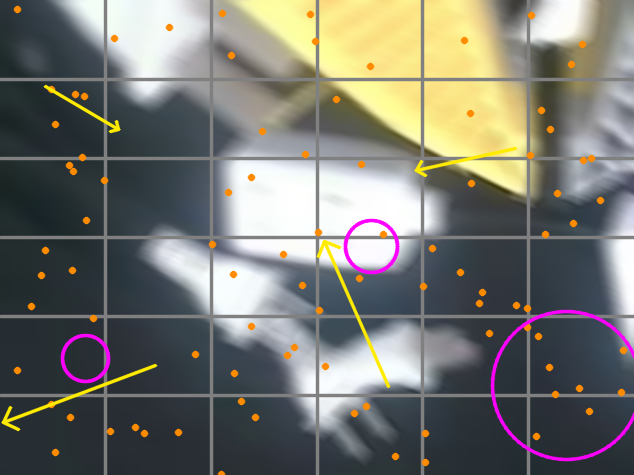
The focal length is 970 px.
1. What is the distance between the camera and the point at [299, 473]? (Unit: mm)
Its depth is about 328 mm.
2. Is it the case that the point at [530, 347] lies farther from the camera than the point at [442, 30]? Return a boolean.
true
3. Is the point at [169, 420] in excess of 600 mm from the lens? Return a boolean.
false
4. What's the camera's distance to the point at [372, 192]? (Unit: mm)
I'd estimate 247 mm.
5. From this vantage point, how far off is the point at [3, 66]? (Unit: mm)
It's roughly 296 mm from the lens.
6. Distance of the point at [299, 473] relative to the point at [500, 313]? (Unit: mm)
Best guess: 103 mm.
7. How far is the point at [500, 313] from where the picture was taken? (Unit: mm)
Estimated at 266 mm.
